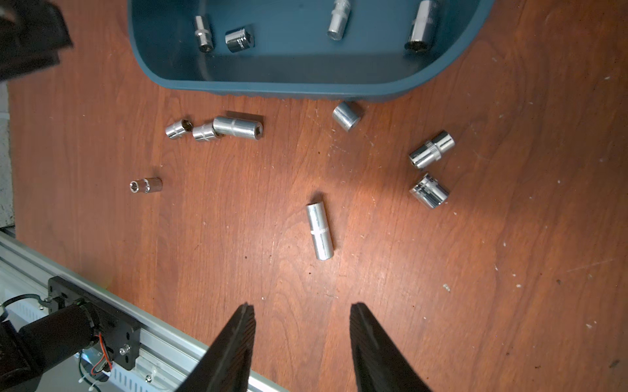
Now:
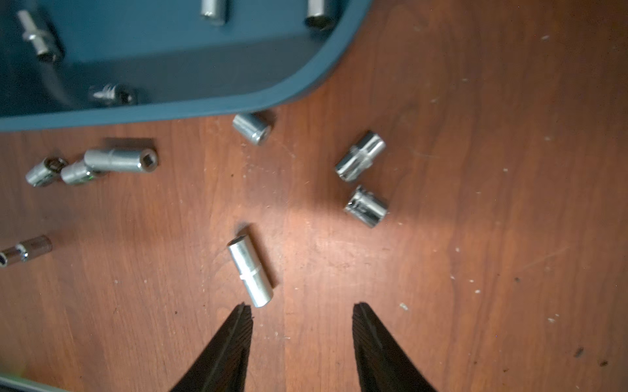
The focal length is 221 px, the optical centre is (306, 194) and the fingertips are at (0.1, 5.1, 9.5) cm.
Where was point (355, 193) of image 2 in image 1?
[422, 179]
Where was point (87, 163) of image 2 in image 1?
[214, 126]
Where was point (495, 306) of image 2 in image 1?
[534, 303]
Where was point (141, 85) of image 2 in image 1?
[266, 73]
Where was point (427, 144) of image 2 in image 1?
[489, 150]
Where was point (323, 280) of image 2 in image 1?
[377, 251]
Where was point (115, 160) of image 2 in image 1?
[236, 127]
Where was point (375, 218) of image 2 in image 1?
[436, 201]
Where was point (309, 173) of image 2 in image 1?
[383, 160]
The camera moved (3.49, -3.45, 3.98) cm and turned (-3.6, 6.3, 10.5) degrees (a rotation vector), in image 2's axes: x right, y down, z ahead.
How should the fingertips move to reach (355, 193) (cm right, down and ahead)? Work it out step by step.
Match in image 1: (422, 179)
Lens distortion: small
Corrected for the turn = (422, 179) rotated by (3.6, -6.3, -10.5) degrees = (388, 148)
Shift in y = 148 - 193 = -45 px
Pixels from centre = 148 - 194 = -46 px
Depth = (focal length × move down - pixels from centre × move ahead) / shift = (221 × (-3.45) - (-46) × 3.98) / (-45) = (-762.45 - (-183.08)) / (-45) = -579.37 / (-45) = 12.9 cm
Right of the camera = (x - centre x) × depth / focal length = (355 - 306) × 12.9 / 221 = 2.9 cm
Down from the camera = (y - centre y) × depth / focal length = (193 - 194) × 12.9 / 221 = -0.1 cm
Offset = (right, down, depth) - fingertips = (2.9, -0.1, 12.9) - (0.1, 5.1, 9.5) = (2.8, -5.2, 3.4) cm
If I closed now, would that point be between the fingertips? no
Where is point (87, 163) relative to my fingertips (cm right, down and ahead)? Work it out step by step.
Match in image 1: (214, 126)
Lens distortion: small
Corrected for the turn = (214, 126) rotated by (3.6, -6.3, -10.5) degrees = (169, 128)
Shift in x = 169 - 87 = 82 px
Pixels from centre = 169 - 306 = -137 px
Depth = (focal length × move right - pixels from centre × move ahead) / shift = (221 × 3.49 - (-137) × 3.98) / 82 = (771.29 - (-545.26)) / 82 = 1316.55 / 82 = 16.1 cm
Right of the camera ≈ -16.0 cm
Down from the camera ≈ -2.1 cm
Offset = (right, down, depth) - fingertips = (-16.0, -2.1, 16.1) - (0.1, 5.1, 9.5) = (-16.1, -7.2, 6.6) cm
If I closed now, would that point be between the fingertips? no
